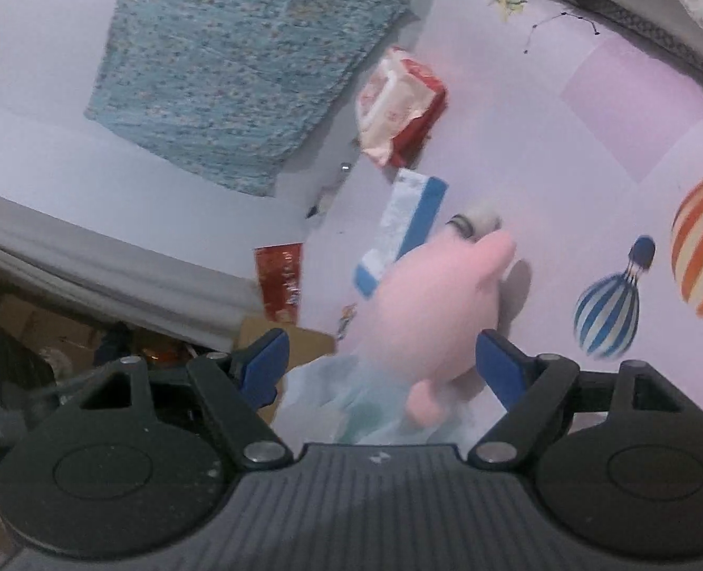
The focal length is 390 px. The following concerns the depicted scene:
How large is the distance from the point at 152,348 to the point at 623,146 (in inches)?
114.31

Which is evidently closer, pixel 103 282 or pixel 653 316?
pixel 653 316

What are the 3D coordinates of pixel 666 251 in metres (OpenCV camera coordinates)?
(0.142, -0.012, 0.136)

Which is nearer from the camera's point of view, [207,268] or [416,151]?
[416,151]

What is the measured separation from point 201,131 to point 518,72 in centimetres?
197.5

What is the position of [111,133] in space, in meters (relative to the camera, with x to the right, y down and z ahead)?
(-1.431, -0.850, 1.883)

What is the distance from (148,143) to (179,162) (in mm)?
219

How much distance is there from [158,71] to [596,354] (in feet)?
6.986

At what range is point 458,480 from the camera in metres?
0.053

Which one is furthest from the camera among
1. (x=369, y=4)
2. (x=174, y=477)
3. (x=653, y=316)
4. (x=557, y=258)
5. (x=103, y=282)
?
(x=103, y=282)

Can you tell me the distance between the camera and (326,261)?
0.627 metres

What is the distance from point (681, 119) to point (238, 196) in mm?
2200

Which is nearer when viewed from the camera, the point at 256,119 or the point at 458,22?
the point at 458,22

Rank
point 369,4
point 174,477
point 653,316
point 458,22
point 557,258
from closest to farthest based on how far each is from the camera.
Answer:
point 174,477 < point 653,316 < point 557,258 < point 458,22 < point 369,4

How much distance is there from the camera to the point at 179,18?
55.24 inches

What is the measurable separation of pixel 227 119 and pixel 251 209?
1.700 feet

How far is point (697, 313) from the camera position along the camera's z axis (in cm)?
11.7

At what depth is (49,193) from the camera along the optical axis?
5.086ft

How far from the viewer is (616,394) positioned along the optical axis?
6.7 centimetres

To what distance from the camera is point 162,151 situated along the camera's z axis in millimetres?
1973

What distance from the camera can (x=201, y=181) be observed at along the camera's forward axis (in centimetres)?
207.3

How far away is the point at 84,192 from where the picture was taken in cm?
166.8

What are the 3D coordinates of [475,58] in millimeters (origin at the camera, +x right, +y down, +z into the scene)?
(119, -218, 323)
